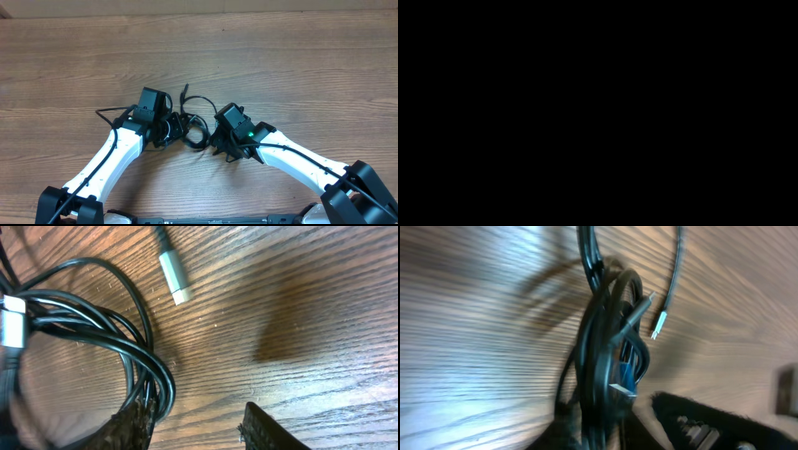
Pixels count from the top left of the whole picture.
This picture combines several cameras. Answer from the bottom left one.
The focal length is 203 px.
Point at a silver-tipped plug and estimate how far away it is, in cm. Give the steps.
Pixel: (173, 279)
Edge pixels: (166, 251), (185, 301)
Span in pixels = √((185 - 166)² + (301 - 251)²) = 53 px
Actual span ≈ 3.0 cm
Distance = focal length · actual span / span in pixels = 203 · 3.0 / 53 = 11.5 cm
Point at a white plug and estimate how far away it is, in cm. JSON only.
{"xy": [11, 319], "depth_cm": 11.0}
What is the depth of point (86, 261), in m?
0.139
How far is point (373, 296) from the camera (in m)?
0.085
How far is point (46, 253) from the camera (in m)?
0.155
